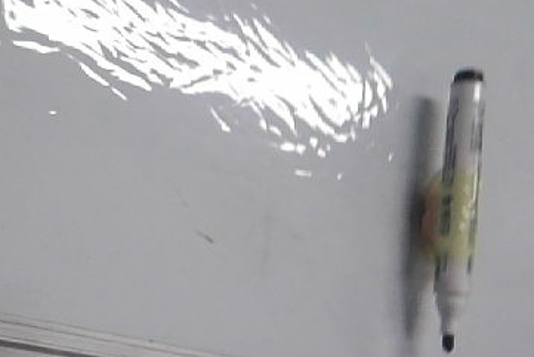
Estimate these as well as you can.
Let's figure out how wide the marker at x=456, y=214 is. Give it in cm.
approx. 1.6 centimeters
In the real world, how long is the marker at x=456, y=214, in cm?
approx. 12.7 centimeters
